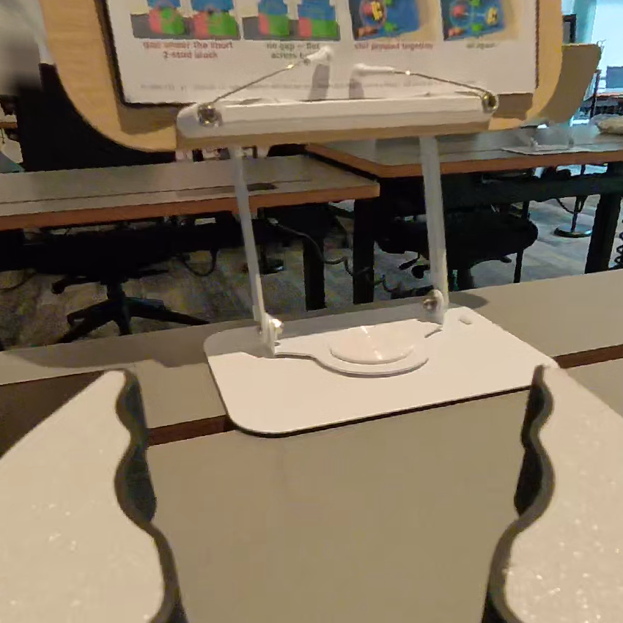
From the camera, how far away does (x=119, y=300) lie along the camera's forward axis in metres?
2.331

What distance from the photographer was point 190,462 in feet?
1.018

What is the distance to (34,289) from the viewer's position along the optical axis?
3330mm

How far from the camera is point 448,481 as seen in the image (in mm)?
285

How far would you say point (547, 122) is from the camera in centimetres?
197.4

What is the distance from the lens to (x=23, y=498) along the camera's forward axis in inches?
3.42

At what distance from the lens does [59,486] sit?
0.292 feet
